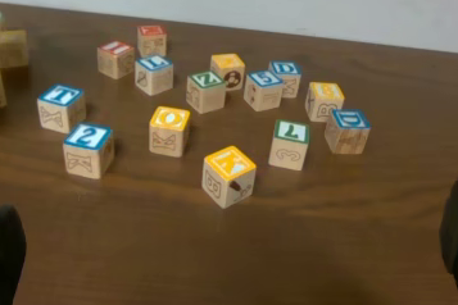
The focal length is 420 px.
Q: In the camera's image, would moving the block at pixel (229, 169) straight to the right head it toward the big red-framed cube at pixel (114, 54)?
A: no
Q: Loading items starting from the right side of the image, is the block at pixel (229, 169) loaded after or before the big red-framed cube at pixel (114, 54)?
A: before
